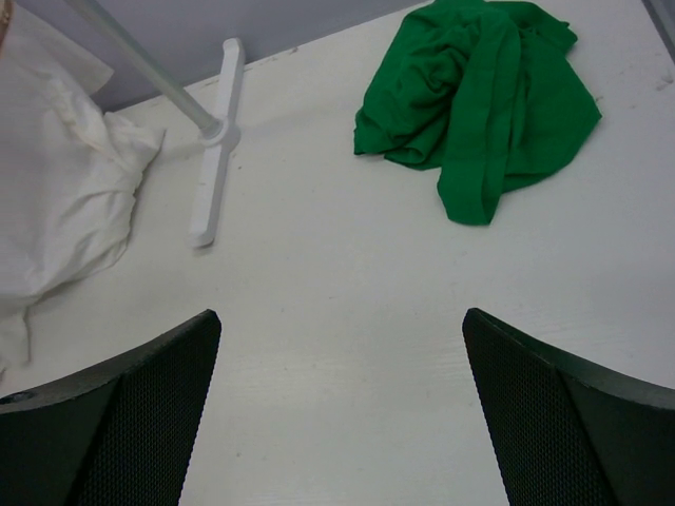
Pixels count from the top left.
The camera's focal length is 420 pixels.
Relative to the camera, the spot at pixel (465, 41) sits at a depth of 17.9 inches.
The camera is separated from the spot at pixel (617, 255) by 15.2 inches.
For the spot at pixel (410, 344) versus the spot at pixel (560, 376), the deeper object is the spot at pixel (410, 344).
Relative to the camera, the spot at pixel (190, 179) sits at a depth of 24.5 inches.
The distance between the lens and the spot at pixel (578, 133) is 16.9 inches.
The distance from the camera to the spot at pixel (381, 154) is 20.5 inches.
